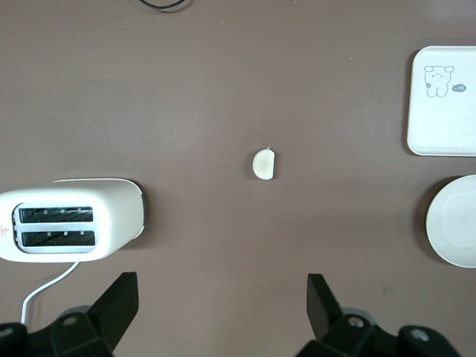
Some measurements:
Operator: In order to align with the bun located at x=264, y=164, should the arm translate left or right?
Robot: Right.
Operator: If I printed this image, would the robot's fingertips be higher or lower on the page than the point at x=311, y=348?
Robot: Higher.
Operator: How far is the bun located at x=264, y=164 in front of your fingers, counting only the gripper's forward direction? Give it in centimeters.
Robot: ~43.9 centimeters.
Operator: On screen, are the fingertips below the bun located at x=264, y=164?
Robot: Yes.
